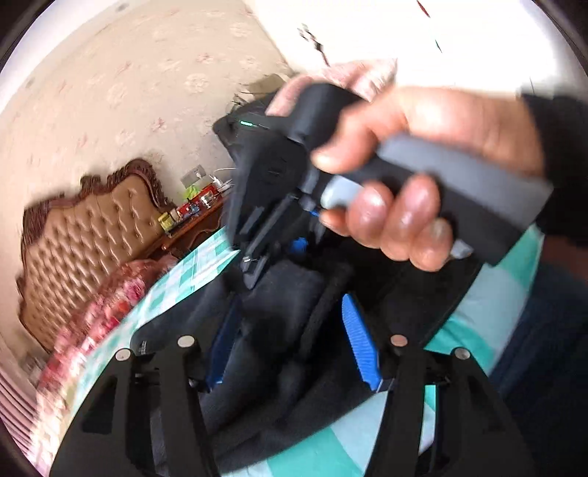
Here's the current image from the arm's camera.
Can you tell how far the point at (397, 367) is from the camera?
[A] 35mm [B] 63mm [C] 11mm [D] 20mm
[B]
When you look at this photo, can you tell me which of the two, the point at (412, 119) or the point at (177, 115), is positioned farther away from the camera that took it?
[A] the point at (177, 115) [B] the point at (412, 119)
[A]
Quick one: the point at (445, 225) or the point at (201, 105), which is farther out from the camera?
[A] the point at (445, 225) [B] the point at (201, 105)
[B]
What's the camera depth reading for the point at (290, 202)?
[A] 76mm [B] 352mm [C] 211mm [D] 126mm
[D]
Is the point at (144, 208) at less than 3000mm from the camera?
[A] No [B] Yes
[B]
